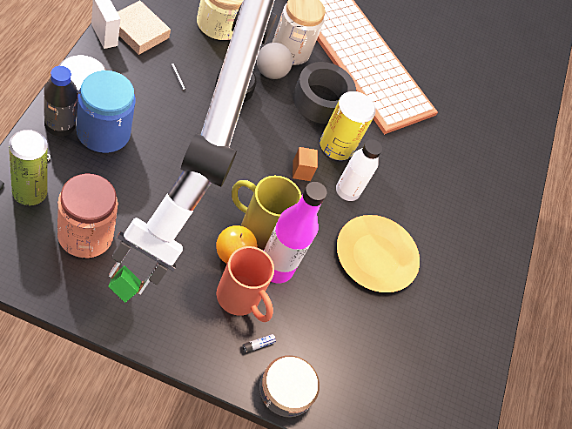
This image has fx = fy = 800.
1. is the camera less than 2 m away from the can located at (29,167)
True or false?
true
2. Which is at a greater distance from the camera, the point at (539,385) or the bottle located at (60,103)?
the point at (539,385)
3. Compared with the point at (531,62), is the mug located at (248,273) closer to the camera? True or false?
true
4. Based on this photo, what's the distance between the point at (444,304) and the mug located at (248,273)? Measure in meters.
about 0.34 m
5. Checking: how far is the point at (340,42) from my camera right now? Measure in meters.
about 1.57 m
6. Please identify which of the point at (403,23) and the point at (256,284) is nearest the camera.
the point at (256,284)
